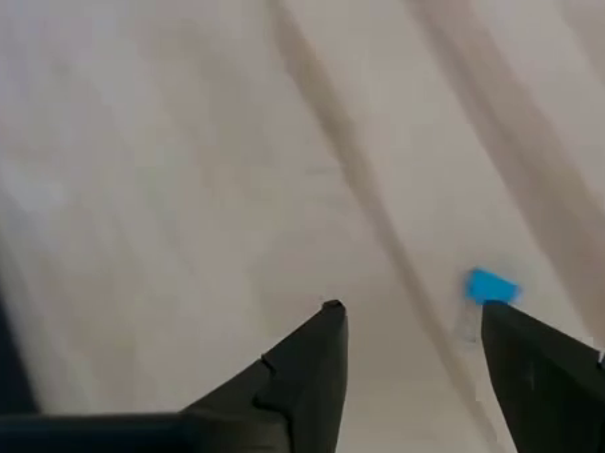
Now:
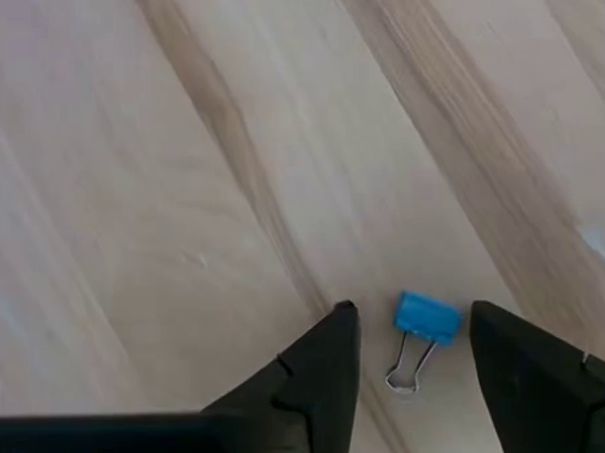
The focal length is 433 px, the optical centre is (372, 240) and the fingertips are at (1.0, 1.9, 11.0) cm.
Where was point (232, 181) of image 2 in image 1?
[348, 185]
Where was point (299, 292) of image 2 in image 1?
[394, 267]
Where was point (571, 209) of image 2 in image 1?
[602, 213]
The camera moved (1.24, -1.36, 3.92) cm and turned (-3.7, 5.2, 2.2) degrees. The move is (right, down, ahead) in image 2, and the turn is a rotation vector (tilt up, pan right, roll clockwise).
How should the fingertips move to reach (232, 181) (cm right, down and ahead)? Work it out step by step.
Same point in image 1: (348, 185)
Lens distortion: small
Without the rotation = (348, 185) rotated by (3.7, -5.2, -2.2) degrees = (305, 157)
Disparity in x = 305 - 232 = 73 px
Pixels from centre = 305 - 372 = -67 px
Depth = (focal length × move right - pixels from centre × move ahead) / disparity = (433 × 1.24 - (-67) × 3.92) / 73 = (536.92 - (-262.64)) / 73 = 799.56 / 73 = 11.0 cm
Right of the camera = (x - centre x) × depth / focal length = (232 - 372) × 11.0 / 433 = -3.6 cm
Down from the camera = (y - centre y) × depth / focal length = (181 - 240) × 11.0 / 433 = -1.5 cm
Offset = (right, down, depth) - fingertips = (-3.6, -1.5, 11.0) - (1.0, 1.9, 11.0) = (-4.6, -3.4, 0.0) cm
Would the fingertips close on that exact spot? no
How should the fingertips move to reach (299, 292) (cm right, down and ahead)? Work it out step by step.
Same point in image 1: (394, 267)
Lens distortion: small
Without the rotation = (394, 267) rotated by (3.7, -5.2, -2.2) degrees = (355, 239)
Disparity in x = 355 - 299 = 56 px
Pixels from centre = 355 - 372 = -17 px
Depth = (focal length × move right - pixels from centre × move ahead) / disparity = (433 × 1.24 - (-17) × 3.92) / 56 = (536.92 - (-66.64)) / 56 = 603.56 / 56 = 10.8 cm
Right of the camera = (x - centre x) × depth / focal length = (299 - 372) × 10.8 / 433 = -1.8 cm
Down from the camera = (y - centre y) × depth / focal length = (292 - 240) × 10.8 / 433 = 1.3 cm
Offset = (right, down, depth) - fingertips = (-1.8, 1.3, 10.8) - (1.0, 1.9, 11.0) = (-2.8, -0.6, -0.2) cm
Would the fingertips close on that exact spot? maybe
